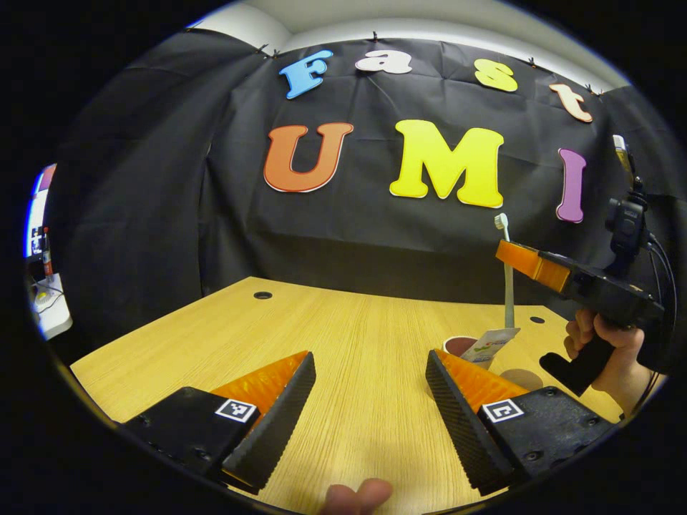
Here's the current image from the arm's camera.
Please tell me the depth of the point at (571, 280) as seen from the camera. That's 13.8 cm.
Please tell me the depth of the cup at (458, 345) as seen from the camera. That's 26.5 cm.
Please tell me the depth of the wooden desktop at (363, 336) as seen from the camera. That's 42.9 cm.
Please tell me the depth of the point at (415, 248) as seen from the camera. That's 62.1 cm.
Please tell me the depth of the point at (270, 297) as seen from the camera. That's 59.0 cm.
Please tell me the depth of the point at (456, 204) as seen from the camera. That's 57.2 cm.
